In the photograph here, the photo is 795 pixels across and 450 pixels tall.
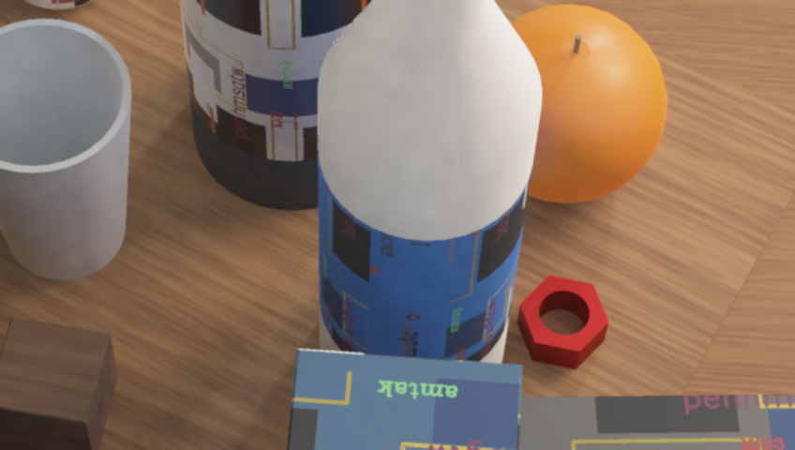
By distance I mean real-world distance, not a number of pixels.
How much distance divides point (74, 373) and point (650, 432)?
22.2 centimetres

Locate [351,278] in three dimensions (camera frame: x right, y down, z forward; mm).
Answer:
(-17, 20, 780)

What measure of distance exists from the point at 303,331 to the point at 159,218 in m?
0.082

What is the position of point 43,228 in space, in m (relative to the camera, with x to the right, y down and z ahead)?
(-0.140, 0.001, 0.847)

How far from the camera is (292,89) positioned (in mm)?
836

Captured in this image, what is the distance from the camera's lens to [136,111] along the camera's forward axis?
0.939m

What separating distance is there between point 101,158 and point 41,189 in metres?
0.026

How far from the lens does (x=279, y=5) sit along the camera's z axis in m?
0.788

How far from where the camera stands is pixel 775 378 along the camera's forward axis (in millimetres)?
883

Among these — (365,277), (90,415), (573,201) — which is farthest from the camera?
(573,201)

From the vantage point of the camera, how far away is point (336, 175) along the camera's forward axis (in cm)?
73.2

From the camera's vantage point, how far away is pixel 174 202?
916mm

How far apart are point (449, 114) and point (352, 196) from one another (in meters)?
0.059

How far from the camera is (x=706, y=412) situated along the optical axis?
0.798 metres

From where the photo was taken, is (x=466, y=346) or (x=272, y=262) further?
(x=272, y=262)

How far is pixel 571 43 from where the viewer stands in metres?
0.869

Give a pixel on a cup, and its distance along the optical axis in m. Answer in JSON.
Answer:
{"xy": [56, 124], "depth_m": 0.885}

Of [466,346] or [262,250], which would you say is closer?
[466,346]
